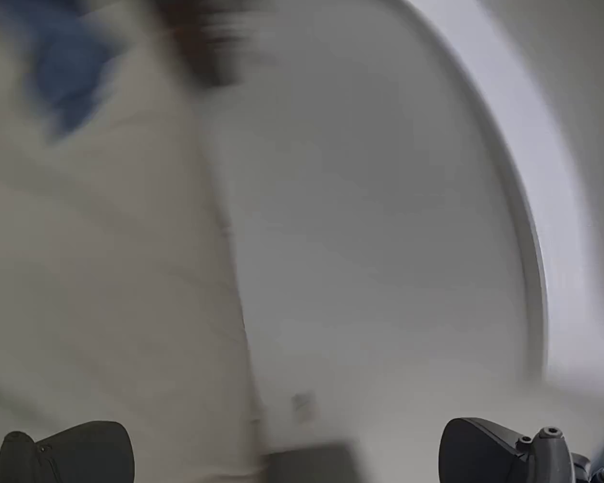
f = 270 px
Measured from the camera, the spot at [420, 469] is 0.94 metres away.
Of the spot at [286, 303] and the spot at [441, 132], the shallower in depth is the spot at [286, 303].
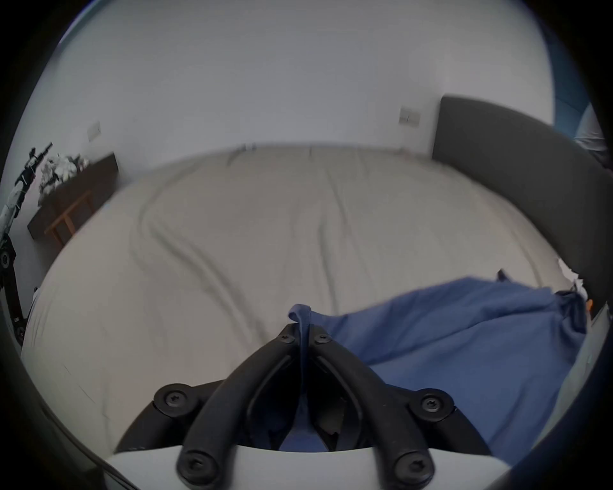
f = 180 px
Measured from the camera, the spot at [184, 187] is 0.49 metres away.
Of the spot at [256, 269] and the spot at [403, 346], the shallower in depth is the spot at [403, 346].
